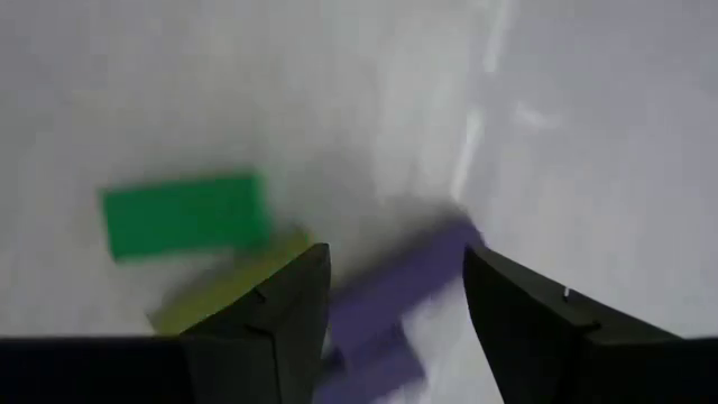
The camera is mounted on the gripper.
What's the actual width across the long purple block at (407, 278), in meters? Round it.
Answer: Something like 0.02 m.
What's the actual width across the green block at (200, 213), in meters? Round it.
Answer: Something like 0.03 m.
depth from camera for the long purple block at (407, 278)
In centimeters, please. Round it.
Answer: Its depth is about 15 cm.
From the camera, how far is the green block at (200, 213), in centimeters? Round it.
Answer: Estimated at 14 cm.
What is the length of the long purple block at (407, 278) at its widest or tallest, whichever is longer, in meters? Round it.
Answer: Somewhere around 0.07 m.
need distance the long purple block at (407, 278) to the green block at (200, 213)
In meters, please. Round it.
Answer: Around 0.09 m.
